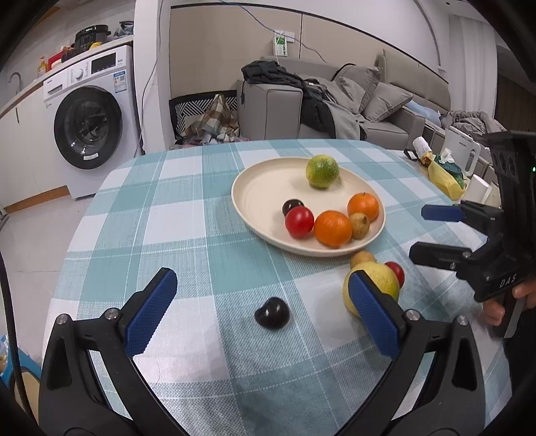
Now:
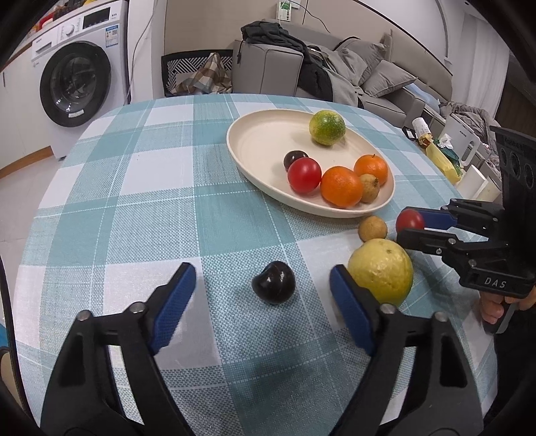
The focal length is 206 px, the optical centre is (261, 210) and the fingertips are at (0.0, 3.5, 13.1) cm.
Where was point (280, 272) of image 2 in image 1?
[276, 305]
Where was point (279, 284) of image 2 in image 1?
[275, 315]
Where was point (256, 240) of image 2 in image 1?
[259, 280]
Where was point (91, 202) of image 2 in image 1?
[118, 249]
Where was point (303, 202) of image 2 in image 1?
[297, 248]
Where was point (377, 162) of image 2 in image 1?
[366, 200]
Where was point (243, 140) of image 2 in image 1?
[246, 192]
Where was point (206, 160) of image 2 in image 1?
[215, 212]
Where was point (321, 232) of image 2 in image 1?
[315, 270]
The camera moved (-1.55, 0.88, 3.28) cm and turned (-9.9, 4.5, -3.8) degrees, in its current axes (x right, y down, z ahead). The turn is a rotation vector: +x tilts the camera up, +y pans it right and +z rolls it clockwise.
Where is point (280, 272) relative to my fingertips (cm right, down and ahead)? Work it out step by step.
Same point in image 1: (276, 305)
Lens distortion: small
Without the rotation = (276, 305) rotated by (9.9, -4.5, 3.8) degrees = (255, 265)
Shift in x = 255 - 280 = -25 px
Pixels from centre = 255 - 261 = -6 px
Depth = (focal length · move right - pixels from centre · move ahead) / shift = (206 · (-1.55) - (-6) · 3.28) / (-25) = (-319.3 - (-19.68)) / (-25) = -299.62 / (-25) = 12.0 cm
Right of the camera = (x - centre x) · depth / focal length = (280 - 261) · 12.0 / 206 = 1.1 cm
Down from the camera = (y - centre y) · depth / focal length = (272 - 210) · 12.0 / 206 = 3.6 cm
From the fingertips = (right, down, depth) - fingertips = (1.1, 3.6, 12.0) - (0.0, 3.5, 13.1) = (1.1, 0.1, -1.1) cm
Is that point where the fingertips would close? yes
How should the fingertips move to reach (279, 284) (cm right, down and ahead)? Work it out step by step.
Same point in image 1: (275, 315)
Lens distortion: small
Without the rotation = (275, 315) rotated by (9.9, -4.5, 3.8) degrees = (253, 273)
Shift in x = 253 - 279 = -26 px
Pixels from centre = 253 - 261 = -8 px
Depth = (focal length · move right - pixels from centre · move ahead) / shift = (206 · (-1.55) - (-8) · 3.28) / (-26) = (-319.3 - (-26.24)) / (-26) = -293.06 / (-26) = 11.3 cm
Right of the camera ≈ 1.1 cm
Down from the camera ≈ 4.3 cm
From the fingertips = (right, down, depth) - fingertips = (1.1, 4.3, 11.3) - (0.0, 3.5, 13.1) = (1.1, 0.8, -1.8) cm
Is that point where the fingertips would close? yes
